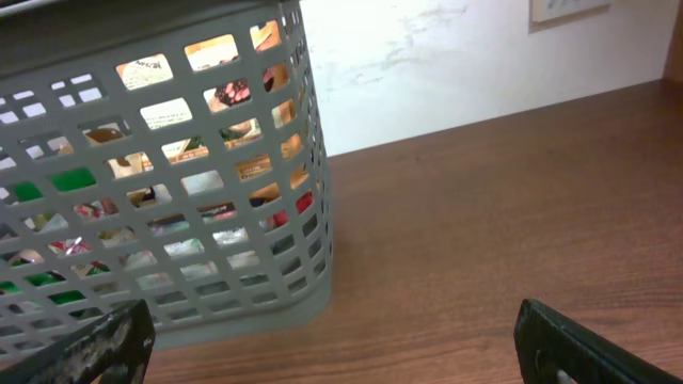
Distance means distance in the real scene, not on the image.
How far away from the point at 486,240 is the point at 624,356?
0.995 ft

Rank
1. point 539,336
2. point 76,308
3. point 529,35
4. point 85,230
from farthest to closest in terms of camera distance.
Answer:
point 529,35 > point 76,308 > point 85,230 > point 539,336

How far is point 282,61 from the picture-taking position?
205 millimetres

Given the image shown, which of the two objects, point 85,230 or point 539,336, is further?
point 85,230

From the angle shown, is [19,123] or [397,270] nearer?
[19,123]

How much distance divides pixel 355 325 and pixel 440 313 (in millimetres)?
72

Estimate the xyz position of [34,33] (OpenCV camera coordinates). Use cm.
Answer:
(-14.4, -7.5, 16.3)

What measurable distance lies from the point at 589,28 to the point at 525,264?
45.0 cm

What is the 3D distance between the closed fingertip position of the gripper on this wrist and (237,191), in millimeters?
155

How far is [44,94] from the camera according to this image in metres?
0.18

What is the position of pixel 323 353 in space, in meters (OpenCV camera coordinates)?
(-0.012, 0.134, 0.284)

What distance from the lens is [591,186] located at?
0.38 metres

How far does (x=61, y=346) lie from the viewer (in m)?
0.07

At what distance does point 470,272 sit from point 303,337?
0.532 ft

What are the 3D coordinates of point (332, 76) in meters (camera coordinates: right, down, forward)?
(-0.010, -0.186, 0.562)

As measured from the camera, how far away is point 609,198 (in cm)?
36.0

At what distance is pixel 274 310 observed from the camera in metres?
0.30

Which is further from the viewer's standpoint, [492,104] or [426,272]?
[492,104]

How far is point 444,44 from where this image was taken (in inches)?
21.38

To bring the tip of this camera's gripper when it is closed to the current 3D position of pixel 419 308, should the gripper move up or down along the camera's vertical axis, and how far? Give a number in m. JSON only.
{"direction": "down", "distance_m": 0.067}

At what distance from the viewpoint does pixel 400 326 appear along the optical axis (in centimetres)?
28.8

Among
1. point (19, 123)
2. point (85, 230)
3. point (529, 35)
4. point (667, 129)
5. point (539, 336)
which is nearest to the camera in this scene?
point (539, 336)

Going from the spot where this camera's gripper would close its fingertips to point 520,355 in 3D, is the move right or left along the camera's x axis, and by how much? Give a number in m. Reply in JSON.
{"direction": "right", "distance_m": 0.049}

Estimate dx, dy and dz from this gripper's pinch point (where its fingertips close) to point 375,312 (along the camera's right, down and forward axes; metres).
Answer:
(0.033, 0.073, 0.213)

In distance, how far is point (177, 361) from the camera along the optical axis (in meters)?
0.31

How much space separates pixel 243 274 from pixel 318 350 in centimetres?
9.0
